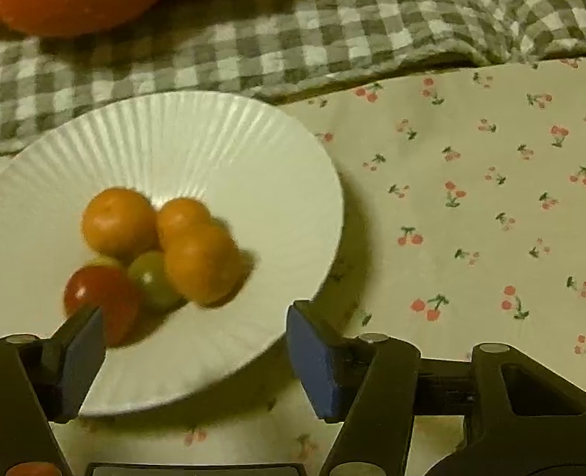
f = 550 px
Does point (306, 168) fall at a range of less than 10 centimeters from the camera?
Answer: no
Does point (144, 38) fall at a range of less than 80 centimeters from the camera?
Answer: yes
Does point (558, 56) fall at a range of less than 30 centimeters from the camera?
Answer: no
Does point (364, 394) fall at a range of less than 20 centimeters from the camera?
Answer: yes
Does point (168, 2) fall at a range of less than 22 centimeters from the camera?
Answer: no
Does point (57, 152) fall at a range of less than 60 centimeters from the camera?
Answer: yes
